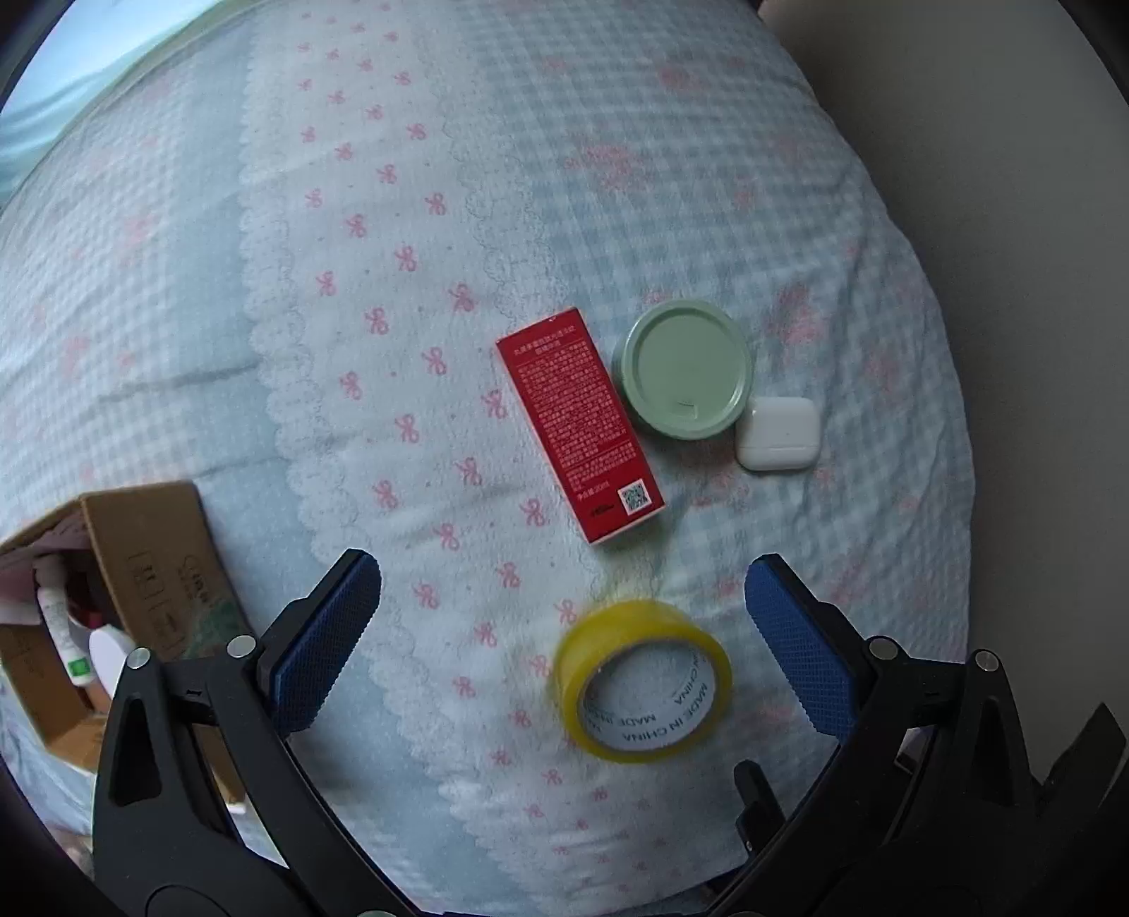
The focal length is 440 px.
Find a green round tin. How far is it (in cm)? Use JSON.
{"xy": [683, 367], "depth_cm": 20.2}
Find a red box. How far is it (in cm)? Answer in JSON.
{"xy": [579, 422], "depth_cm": 19.4}
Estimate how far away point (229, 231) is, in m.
0.194
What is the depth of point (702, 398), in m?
0.203
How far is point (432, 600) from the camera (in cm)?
22.0
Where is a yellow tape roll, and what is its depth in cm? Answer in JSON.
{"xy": [644, 683], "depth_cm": 23.4}
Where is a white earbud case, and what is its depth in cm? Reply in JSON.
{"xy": [778, 432], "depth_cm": 23.2}
